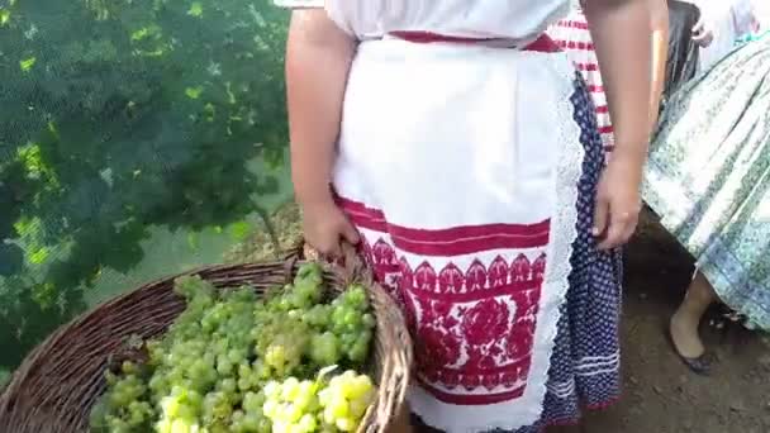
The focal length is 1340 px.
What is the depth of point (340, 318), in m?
2.900
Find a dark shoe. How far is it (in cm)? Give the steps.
Location: (692, 362)
Endpoints: (666, 336), (709, 375)
Size in the image = sqrt((709 - 666)^2 + (375 - 336)^2) = 58 px
True size: about 19.0 cm
Depth = focal length * true size / size in the image = 1340 * 19.0 / 58 = 439.0 cm
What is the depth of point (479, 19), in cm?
274.0
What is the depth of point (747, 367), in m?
4.392
